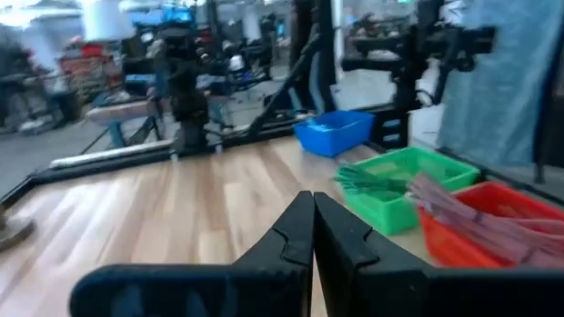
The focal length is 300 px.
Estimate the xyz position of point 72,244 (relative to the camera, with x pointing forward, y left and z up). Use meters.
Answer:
(0.434, 0.309, -0.127)

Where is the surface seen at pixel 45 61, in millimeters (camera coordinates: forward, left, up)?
(4246, 3400, 1397)

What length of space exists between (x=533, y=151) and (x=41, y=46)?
577.7 centimetres

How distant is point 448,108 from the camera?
2439 mm

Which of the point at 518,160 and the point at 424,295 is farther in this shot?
the point at 518,160

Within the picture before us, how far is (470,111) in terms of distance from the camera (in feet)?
7.404

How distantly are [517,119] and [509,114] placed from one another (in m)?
0.055

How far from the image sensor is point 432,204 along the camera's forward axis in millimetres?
289

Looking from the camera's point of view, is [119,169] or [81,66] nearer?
[119,169]

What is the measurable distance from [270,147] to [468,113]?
2.185 metres

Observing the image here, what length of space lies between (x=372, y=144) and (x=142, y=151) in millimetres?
570

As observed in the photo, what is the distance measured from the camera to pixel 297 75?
2.398ft

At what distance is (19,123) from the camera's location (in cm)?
432.8

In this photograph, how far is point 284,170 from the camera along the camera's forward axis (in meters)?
0.589

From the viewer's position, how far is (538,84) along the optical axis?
177.6cm

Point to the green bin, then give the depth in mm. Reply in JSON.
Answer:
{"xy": [394, 212], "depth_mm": 342}

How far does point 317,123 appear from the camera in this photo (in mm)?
691

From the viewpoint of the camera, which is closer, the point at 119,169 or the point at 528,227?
the point at 528,227
